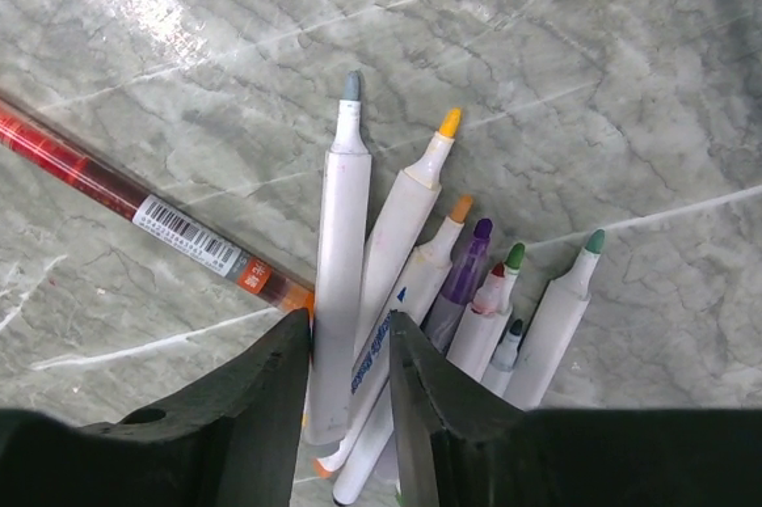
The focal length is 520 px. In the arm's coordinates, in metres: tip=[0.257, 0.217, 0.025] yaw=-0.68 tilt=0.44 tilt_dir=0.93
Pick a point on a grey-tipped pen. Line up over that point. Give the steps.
Grey-tipped pen: pixel (340, 236)
Spot straight below the gripper: (347, 321)
Error right in the image: about -0.002 m
Error up in the image: about 0.026 m
Image right, in the arm's axes = (cos(yaw), sin(yaw)) = (cos(-0.68), sin(-0.68)) = (0.778, -0.629)
Image up, in the arm's axes = (-sin(yaw), cos(yaw)) = (0.629, 0.778)
Move = error right * image right + error up * image up = -0.002 * (0.778, -0.629) + 0.026 * (0.629, 0.778) = (0.015, 0.021) m
Goal = tip + move = (0.257, 0.217) + (0.015, 0.021) = (0.272, 0.238) m
Length of the move = sqrt(0.015^2 + 0.021^2) = 0.026 m
Lined up before moving (within 0.02 m)? 0.026 >= 0.02, so no
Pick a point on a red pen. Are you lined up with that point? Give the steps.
Red pen: pixel (106, 190)
Spot straight below the gripper: (347, 321)
Error right in the image: about -0.065 m
Error up in the image: about 0.037 m
Image right, in the arm's axes = (cos(yaw), sin(yaw)) = (cos(-0.68), sin(-0.68)) = (0.778, -0.629)
Image up, in the arm's axes = (-sin(yaw), cos(yaw)) = (0.629, 0.778)
Move = error right * image right + error up * image up = -0.065 * (0.778, -0.629) + 0.037 * (0.629, 0.778) = (-0.027, 0.070) m
Goal = tip + move = (0.257, 0.217) + (-0.027, 0.070) = (0.230, 0.287) m
Length of the move = sqrt((-0.027)^2 + 0.070^2) = 0.075 m
Lined up (within 0.02 m)? 0.075 >= 0.02, so no
